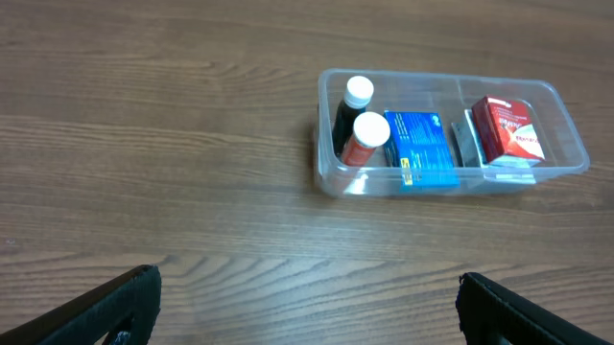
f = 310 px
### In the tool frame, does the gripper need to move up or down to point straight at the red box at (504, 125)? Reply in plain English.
In gripper coordinates, the vertical direction toward the red box at (504, 125) is down.

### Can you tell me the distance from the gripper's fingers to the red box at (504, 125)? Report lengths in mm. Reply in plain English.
Distance from the claw tips to the red box at (504, 125) is estimated at 394 millimetres.

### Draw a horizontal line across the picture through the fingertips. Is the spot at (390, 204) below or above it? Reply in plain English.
In the picture, the spot at (390, 204) is above the fingertips.

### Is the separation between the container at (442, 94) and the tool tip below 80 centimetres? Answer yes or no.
Yes

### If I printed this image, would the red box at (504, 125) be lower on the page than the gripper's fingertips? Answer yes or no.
No.

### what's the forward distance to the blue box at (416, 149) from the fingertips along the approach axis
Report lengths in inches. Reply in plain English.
The remaining forward travel before the fingers are even with the blue box at (416, 149) is 12.0 inches.

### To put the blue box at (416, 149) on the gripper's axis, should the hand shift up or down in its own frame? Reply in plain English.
To aim directly at the blue box at (416, 149), the end effector must shift, in its own frame, down.

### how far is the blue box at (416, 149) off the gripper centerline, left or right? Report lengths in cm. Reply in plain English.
The lateral offset of the blue box at (416, 149) from the gripper fingertips is 14.0 centimetres to the right.

